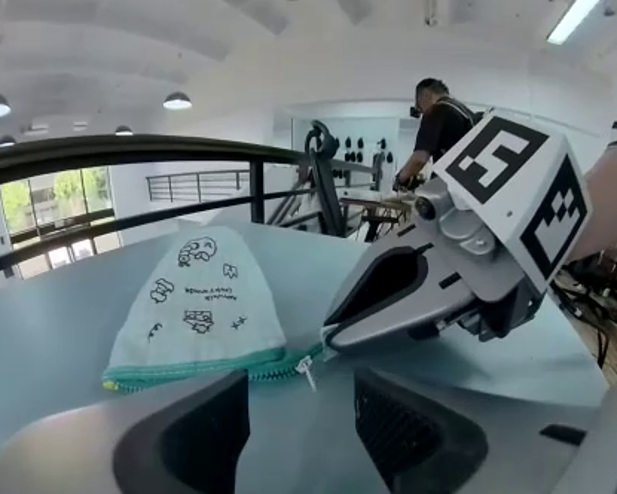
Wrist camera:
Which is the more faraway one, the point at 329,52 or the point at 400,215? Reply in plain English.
That would be the point at 329,52.
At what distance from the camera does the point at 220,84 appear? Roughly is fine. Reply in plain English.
It's 4.3 m away.
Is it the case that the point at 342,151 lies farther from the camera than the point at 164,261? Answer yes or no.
yes
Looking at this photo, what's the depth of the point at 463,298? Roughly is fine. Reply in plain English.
Its depth is about 0.1 m.
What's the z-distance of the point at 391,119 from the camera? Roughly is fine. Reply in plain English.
Around 4.3 m.
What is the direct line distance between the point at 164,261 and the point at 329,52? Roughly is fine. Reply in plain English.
That's roughly 4.7 m.
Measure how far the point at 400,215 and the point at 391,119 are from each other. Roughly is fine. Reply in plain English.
3.9 m
